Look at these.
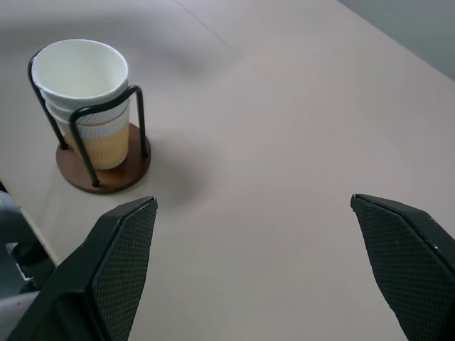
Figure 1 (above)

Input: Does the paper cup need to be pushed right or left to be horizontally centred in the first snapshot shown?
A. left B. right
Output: B. right
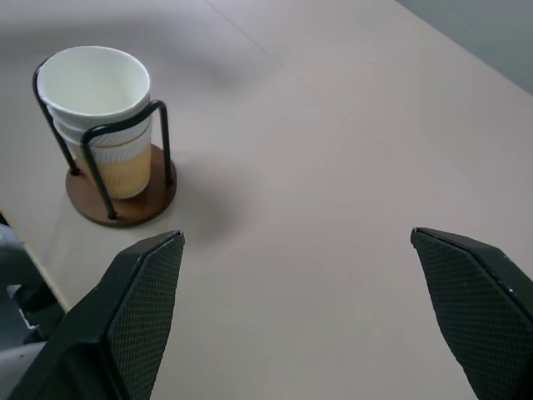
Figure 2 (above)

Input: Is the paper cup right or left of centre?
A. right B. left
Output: B. left
